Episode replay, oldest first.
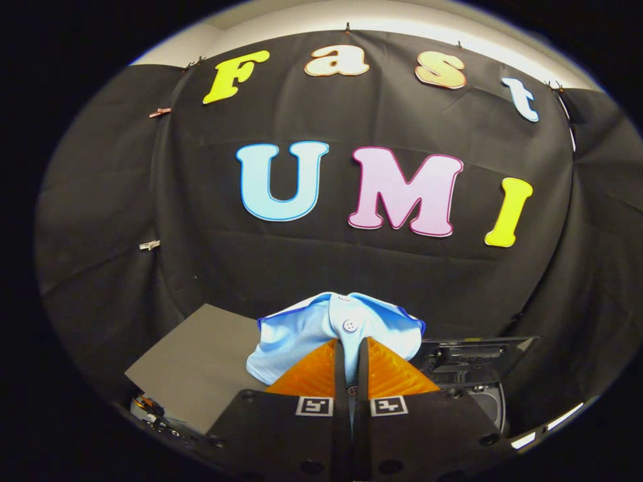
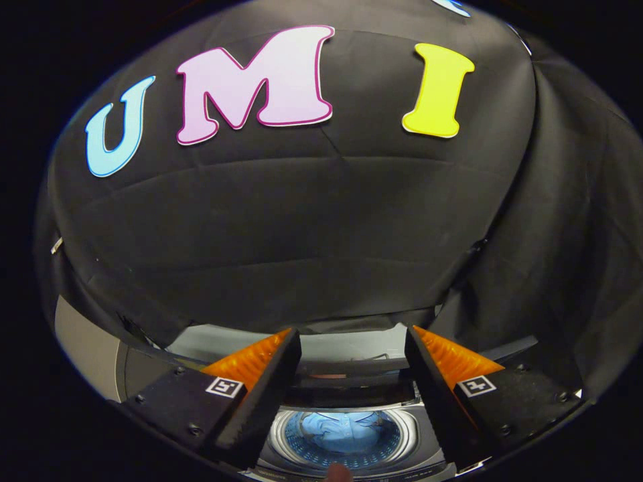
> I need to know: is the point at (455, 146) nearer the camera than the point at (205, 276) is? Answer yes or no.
yes
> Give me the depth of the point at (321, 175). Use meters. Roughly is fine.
0.53 metres
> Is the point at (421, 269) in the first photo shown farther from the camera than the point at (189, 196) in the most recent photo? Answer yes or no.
yes
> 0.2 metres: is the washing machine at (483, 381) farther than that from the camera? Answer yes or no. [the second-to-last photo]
yes
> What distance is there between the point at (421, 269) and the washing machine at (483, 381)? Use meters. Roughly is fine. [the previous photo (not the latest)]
0.56 metres
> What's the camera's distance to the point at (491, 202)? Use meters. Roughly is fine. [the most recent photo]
0.58 metres
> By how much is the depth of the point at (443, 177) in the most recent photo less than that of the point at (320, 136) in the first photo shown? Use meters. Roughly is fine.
0.21 metres
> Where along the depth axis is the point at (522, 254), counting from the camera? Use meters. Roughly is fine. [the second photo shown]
0.51 metres
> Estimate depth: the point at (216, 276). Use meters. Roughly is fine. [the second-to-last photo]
1.10 metres
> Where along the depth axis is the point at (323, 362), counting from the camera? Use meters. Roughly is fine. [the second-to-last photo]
0.10 metres
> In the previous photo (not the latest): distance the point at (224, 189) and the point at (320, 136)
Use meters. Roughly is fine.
0.49 metres
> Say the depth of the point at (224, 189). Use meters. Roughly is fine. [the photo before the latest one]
0.90 metres
